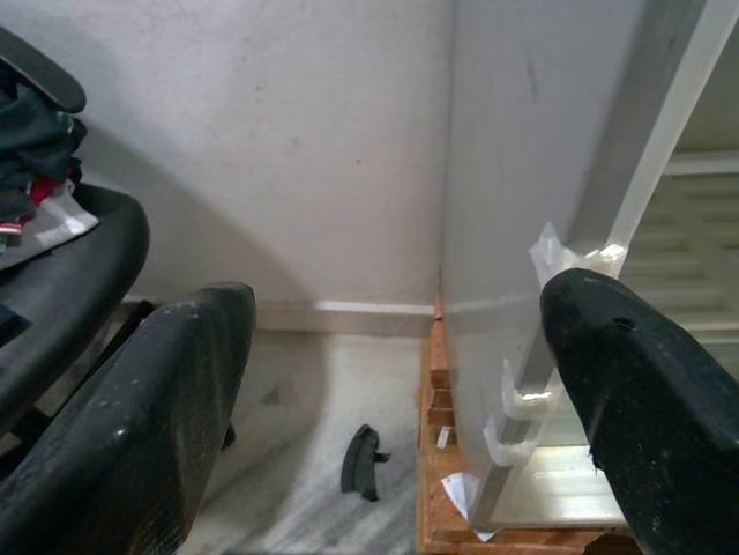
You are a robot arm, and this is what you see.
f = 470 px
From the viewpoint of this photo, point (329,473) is 32 in away.
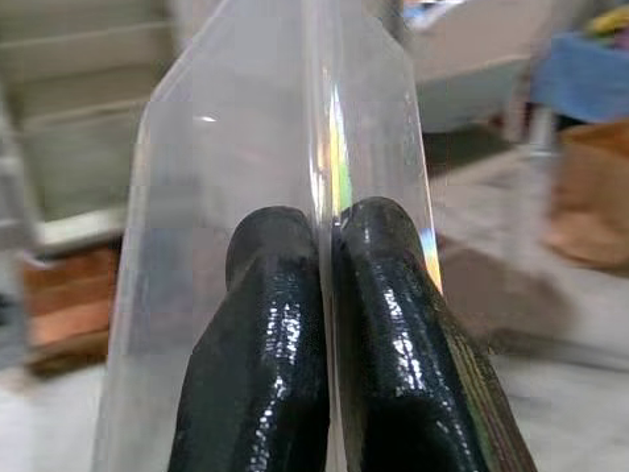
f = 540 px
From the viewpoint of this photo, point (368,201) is 3 in away.
